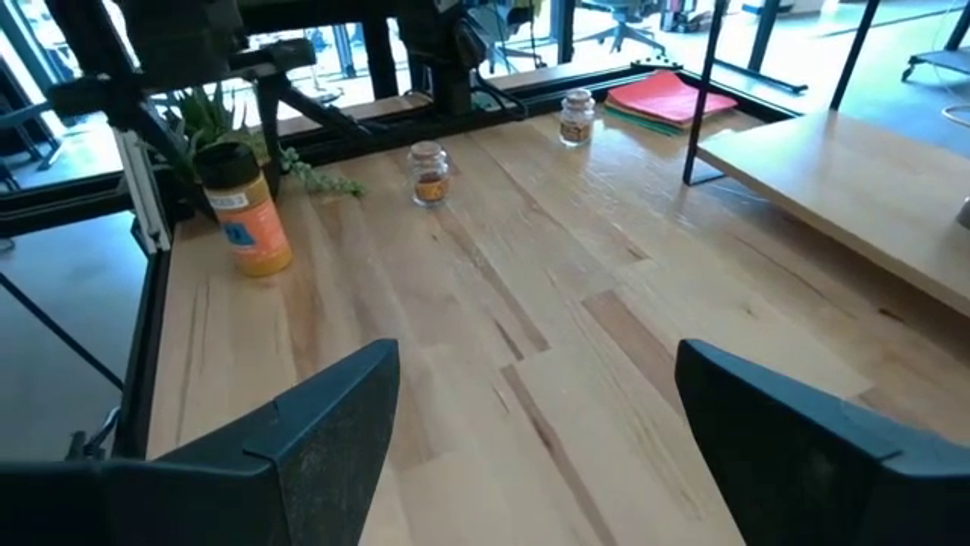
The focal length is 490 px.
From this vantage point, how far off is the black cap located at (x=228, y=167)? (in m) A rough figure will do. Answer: 0.39 m.
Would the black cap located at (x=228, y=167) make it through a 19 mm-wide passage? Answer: No.
